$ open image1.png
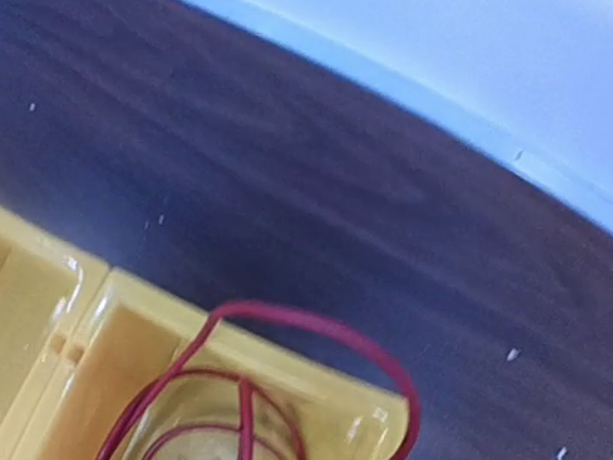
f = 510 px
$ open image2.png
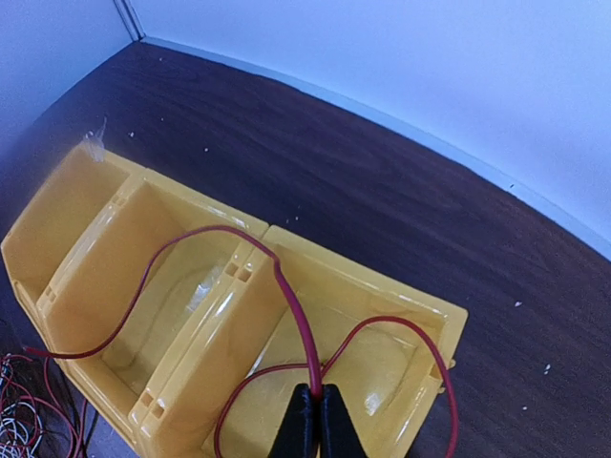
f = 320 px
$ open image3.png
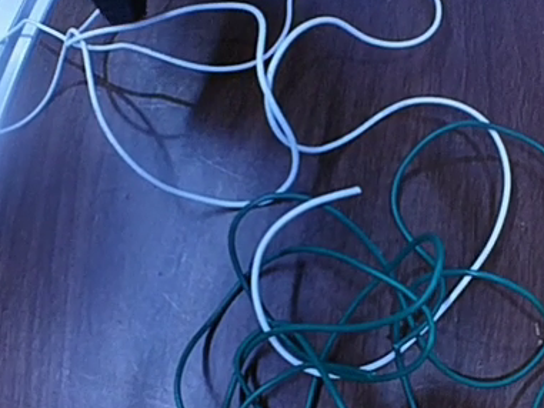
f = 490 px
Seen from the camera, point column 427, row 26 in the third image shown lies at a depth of 0.168 m.
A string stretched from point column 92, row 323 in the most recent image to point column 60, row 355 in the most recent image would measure 0.018 m.
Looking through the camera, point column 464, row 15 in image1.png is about 0.255 m away.
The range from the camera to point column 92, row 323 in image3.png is 0.156 m.
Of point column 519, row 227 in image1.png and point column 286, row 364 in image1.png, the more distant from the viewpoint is point column 519, row 227 in image1.png.
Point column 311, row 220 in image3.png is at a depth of 0.153 m.
